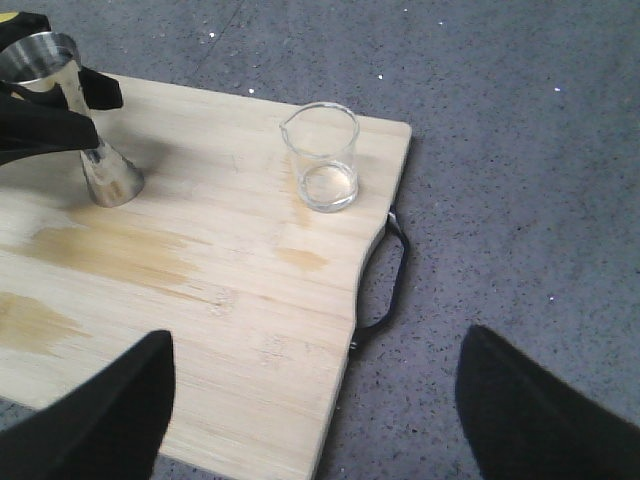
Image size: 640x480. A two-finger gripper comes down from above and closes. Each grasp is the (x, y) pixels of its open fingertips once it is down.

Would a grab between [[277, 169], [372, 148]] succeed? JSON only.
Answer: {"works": true}

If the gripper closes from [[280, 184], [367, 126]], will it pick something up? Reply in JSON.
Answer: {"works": true}

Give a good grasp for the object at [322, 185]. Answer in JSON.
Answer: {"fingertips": [[269, 177], [382, 147]]}

